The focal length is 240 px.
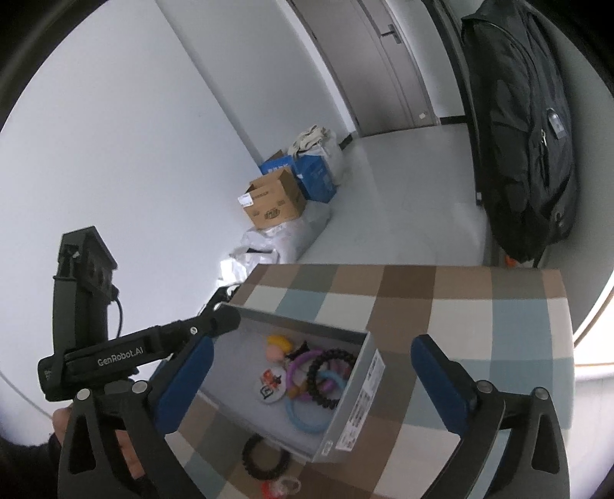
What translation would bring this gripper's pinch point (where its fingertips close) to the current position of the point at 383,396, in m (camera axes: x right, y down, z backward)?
(0.057, 0.071, -0.041)

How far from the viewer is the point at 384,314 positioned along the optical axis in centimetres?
23.1

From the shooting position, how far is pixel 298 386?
8.06 inches

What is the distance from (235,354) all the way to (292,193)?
37.78 inches

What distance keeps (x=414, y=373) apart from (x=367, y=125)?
8.180 ft

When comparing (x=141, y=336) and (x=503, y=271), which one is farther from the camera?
(x=503, y=271)

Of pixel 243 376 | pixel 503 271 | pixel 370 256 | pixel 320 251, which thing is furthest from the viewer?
pixel 320 251

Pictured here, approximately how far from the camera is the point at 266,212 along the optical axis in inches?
44.50

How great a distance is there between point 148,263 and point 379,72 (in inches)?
91.69

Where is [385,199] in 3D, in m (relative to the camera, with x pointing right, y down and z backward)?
(0.381, -0.355, -1.171)

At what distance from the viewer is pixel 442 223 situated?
2.858ft

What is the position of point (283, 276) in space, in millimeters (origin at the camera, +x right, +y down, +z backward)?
(-45, 14, -348)

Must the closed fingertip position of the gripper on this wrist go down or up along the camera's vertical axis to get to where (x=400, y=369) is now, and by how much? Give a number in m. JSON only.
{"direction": "down", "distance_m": 0.052}

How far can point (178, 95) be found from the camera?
798 millimetres

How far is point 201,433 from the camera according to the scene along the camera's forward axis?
0.20 metres

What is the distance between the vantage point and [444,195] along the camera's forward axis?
0.99m

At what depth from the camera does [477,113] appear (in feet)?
0.91

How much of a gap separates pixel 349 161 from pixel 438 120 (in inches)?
39.93

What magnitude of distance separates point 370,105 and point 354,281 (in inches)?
91.60

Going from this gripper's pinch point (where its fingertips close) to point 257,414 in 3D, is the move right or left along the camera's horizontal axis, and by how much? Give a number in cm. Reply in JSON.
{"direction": "left", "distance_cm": 5.7}

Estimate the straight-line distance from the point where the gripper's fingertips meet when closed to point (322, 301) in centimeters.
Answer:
15.3

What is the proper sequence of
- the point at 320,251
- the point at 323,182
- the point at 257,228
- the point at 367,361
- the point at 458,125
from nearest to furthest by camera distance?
the point at 367,361 < the point at 320,251 < the point at 257,228 < the point at 323,182 < the point at 458,125

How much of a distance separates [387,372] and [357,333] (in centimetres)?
6.2

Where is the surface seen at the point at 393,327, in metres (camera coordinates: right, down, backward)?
(0.077, 0.058, -0.215)

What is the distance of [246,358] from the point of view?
261 mm

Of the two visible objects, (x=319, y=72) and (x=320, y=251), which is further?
(x=319, y=72)

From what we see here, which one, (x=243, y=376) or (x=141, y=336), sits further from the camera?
(x=243, y=376)
